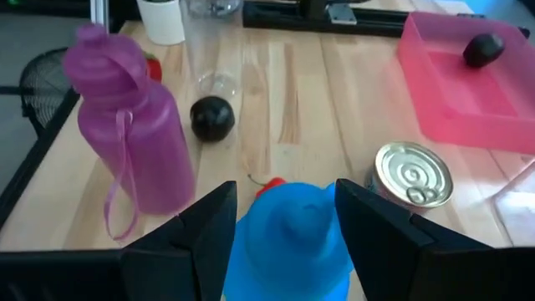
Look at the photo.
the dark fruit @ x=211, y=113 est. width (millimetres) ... 52
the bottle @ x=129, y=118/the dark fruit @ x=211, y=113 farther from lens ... dark fruit
